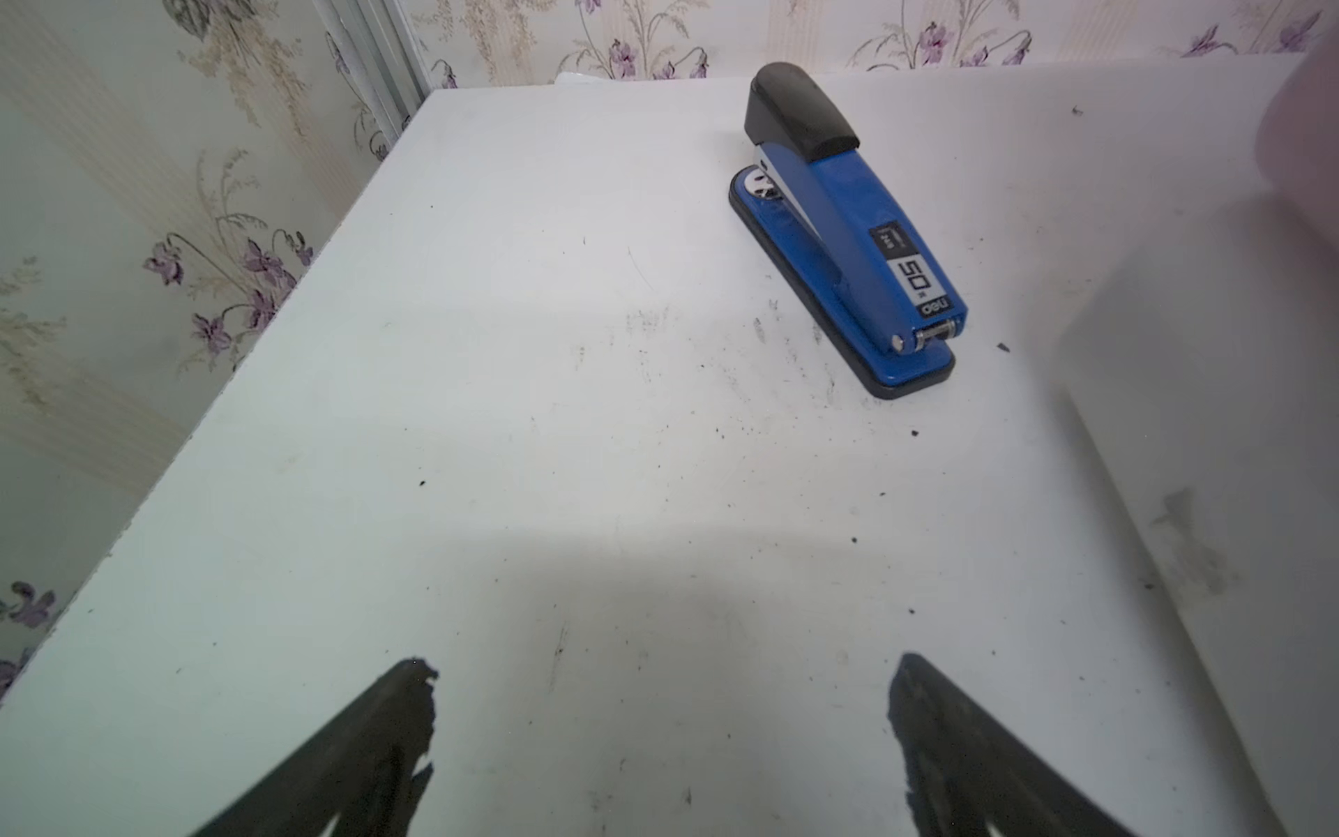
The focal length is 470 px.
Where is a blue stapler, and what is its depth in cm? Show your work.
Pixel: (830, 224)
Endpoints: (748, 101), (935, 382)
Size in pixels = sqrt((935 - 748)**2 + (382 - 101)**2) = 338 px
Physical size ~ 14.7 cm
Depth = focal length * physical size / size in pixels = 470 * 14.7 / 338 = 20.4 cm
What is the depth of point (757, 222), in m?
0.242
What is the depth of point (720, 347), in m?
0.209
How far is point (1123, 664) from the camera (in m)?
0.133
